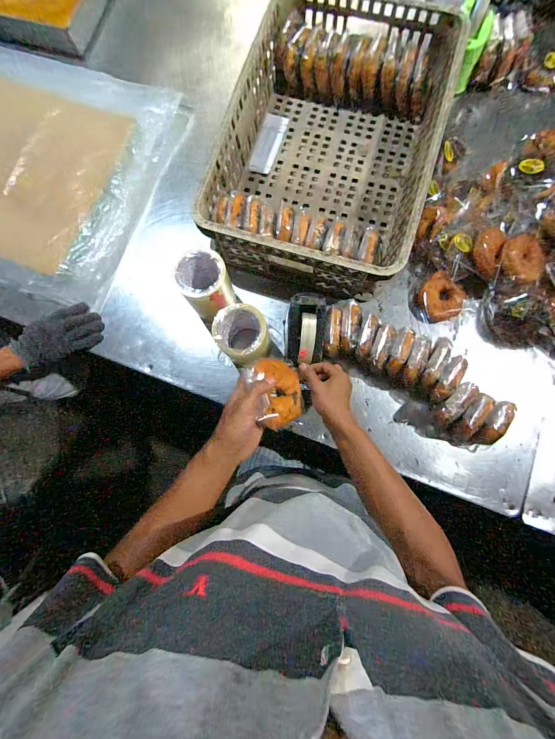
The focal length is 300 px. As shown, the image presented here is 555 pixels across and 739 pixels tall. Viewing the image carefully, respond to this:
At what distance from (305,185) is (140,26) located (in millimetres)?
681

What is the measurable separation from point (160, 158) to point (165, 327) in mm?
423

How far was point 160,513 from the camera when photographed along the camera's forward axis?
15.08 inches

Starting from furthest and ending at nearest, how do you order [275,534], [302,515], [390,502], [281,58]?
[281,58]
[390,502]
[302,515]
[275,534]

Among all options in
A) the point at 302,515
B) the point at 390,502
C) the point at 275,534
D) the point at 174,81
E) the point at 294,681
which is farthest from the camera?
the point at 174,81

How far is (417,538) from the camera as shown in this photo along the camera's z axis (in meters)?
0.413

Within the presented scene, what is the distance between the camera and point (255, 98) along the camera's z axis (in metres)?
0.681

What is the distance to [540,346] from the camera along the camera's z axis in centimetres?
61.9

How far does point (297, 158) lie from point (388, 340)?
51.3cm

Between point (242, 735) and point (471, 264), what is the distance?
0.717 m

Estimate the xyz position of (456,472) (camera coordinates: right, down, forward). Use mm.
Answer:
(360, 208, 607)

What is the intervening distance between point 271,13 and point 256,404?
2.790ft

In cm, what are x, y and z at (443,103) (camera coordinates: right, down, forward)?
(32.0, -51.3, 58.1)

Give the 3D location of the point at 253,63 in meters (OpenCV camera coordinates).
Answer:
(-0.050, -0.638, 0.627)

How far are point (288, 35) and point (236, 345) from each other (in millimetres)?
719

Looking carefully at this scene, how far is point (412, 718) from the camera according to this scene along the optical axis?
0.566 feet

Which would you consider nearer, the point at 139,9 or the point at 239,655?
the point at 239,655

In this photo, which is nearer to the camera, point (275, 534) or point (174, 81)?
point (275, 534)

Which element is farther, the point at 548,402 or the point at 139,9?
the point at 139,9

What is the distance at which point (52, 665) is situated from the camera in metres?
0.177

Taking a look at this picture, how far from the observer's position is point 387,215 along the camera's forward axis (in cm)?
69.7

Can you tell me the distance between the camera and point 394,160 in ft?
2.367

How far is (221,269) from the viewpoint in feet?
1.818
